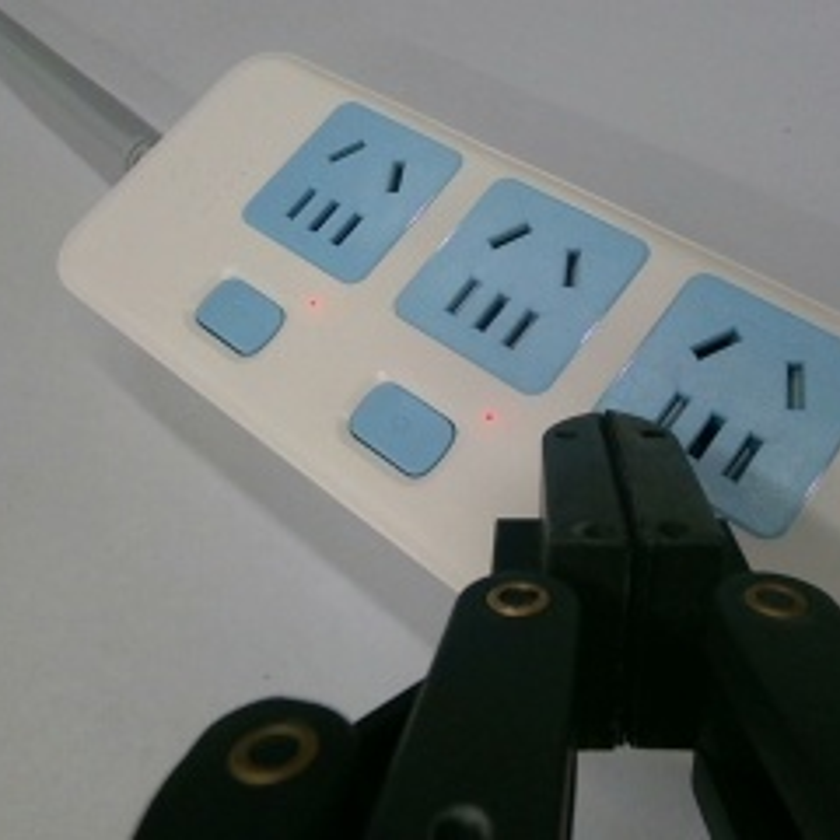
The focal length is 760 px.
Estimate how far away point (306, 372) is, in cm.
13.3
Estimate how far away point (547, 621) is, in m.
0.068
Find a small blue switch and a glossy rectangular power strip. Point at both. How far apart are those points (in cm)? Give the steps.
Small blue switch: at (397, 425), depth ≈ 12.5 cm
Glossy rectangular power strip: at (386, 288), depth ≈ 13.6 cm
Offset in the image plane ≈ 2.5 cm
Depth offset = 13.6 - 12.5 = 1.1 cm
Total distance = sqrt(offset in the image plane^2 + depth offset^2) = sqrt(2.5^2 + 1.1^2) = 2.7 cm
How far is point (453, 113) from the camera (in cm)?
18.8
